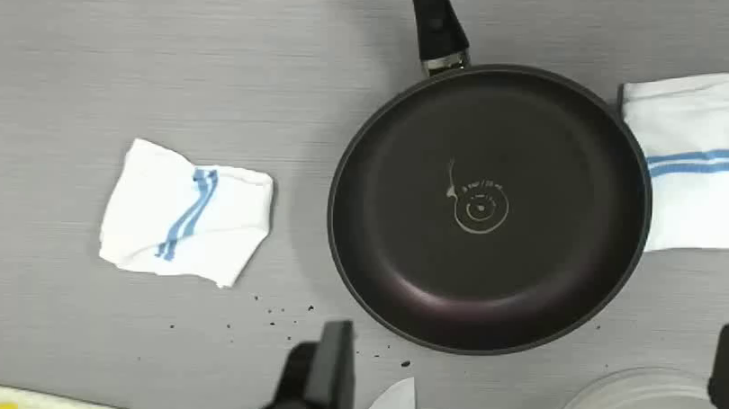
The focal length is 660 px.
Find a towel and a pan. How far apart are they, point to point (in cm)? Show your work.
Towel: at (188, 210), depth ~ 70.6 cm
Pan: at (489, 206), depth ~ 68.4 cm
Difference in the image plane ~ 31.9 cm
Depth difference = 70.6 - 68.4 = 2.2 cm
Total distance = sqrt(difference in the image plane**2 + depth difference**2) = sqrt(31.9**2 + 2.2**2) = 32.0 cm
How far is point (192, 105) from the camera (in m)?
0.650
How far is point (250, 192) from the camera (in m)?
0.694
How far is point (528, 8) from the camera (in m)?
0.592
